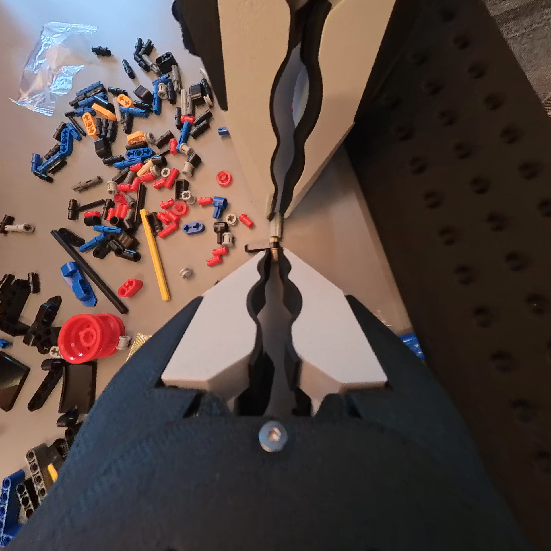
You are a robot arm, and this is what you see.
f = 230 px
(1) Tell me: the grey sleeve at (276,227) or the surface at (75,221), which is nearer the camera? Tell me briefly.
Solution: The grey sleeve at (276,227), I think.
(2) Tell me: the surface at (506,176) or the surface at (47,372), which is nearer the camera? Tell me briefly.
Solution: The surface at (506,176), I think.
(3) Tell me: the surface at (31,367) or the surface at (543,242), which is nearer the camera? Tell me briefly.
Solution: The surface at (543,242), I think.
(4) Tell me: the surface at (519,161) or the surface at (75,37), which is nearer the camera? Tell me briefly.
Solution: The surface at (519,161), I think.
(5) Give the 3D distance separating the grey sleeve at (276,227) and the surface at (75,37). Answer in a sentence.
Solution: I get 26.7cm.
